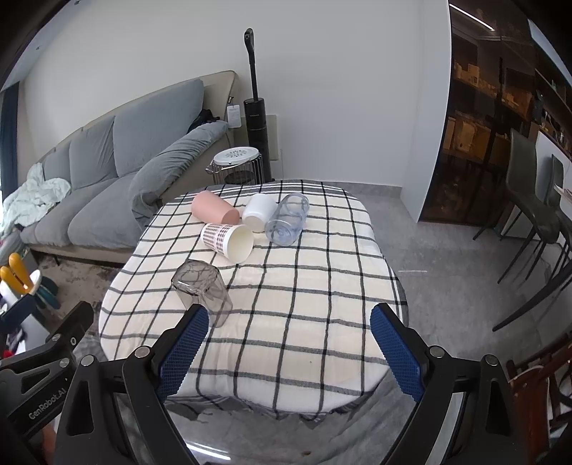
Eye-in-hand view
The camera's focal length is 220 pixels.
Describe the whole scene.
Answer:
A round table with a checked cloth stands in a room with a grey floor and white walls, and several cups lie on it. A grey sofa is on the left, and dark chairs and a dark glass-fronted cabinet are on the right. Black gripper parts with blue pads reach in from the bottom of the view.
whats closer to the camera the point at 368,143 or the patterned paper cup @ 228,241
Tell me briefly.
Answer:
the patterned paper cup @ 228,241
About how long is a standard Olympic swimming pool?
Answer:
An Olympic swimming pool is 50 metres long.
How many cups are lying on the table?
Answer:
There are five cups on the table.
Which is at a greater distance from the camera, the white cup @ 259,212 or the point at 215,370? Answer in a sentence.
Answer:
My answer is the white cup @ 259,212.
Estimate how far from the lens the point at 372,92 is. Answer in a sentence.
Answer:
It's roughly 1042 millimeters from the lens.
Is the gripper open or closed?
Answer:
The gripper is open.
